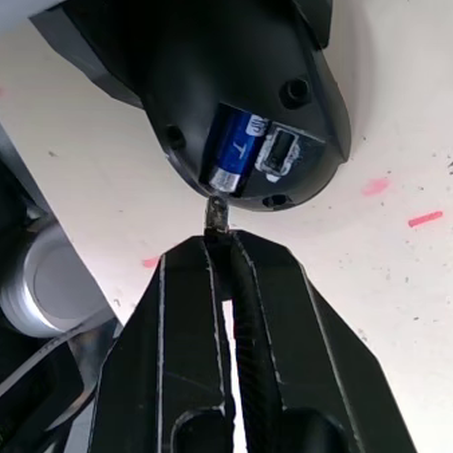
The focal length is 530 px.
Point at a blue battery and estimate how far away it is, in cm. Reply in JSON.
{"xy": [244, 130], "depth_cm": 16.2}
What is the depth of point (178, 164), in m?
0.176
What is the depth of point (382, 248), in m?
0.186
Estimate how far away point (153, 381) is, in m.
0.063
